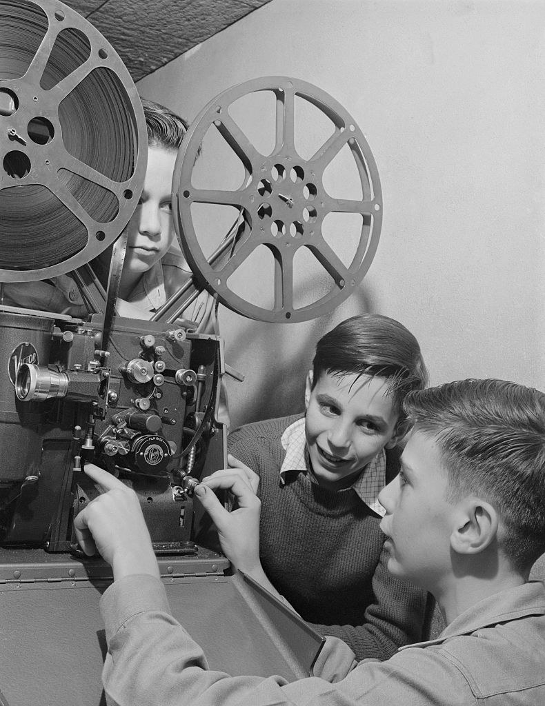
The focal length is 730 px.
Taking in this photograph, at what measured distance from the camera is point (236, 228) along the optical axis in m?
1.45

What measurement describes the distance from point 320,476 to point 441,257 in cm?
63

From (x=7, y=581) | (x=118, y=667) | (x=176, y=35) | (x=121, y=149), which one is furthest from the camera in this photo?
(x=176, y=35)

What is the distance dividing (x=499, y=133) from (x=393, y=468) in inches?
31.3

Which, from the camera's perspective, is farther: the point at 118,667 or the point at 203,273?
the point at 203,273

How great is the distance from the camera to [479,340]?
1681 millimetres

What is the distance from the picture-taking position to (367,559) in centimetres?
154

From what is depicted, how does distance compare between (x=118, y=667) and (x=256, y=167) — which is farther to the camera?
(x=256, y=167)

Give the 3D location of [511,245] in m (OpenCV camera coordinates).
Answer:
(0.53, -0.24, 1.61)

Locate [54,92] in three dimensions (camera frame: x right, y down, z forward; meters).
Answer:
(-0.36, -0.43, 1.19)

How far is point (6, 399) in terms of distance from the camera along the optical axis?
1.11 meters

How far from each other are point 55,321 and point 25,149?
28cm

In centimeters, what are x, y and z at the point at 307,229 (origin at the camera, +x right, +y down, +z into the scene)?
(7, -26, 151)

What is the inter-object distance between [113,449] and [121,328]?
21 cm

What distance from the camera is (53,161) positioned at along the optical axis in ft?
3.94

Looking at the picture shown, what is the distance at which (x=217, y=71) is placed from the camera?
2.61 metres

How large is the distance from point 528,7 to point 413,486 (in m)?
1.13

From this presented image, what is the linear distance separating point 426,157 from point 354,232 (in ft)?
0.98

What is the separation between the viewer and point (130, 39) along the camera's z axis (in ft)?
8.88

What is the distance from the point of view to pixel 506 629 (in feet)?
3.07

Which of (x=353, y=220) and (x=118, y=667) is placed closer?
(x=118, y=667)

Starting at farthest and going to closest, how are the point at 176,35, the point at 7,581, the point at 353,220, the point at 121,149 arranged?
the point at 176,35 > the point at 353,220 > the point at 121,149 > the point at 7,581

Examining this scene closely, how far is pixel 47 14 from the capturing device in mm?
1175
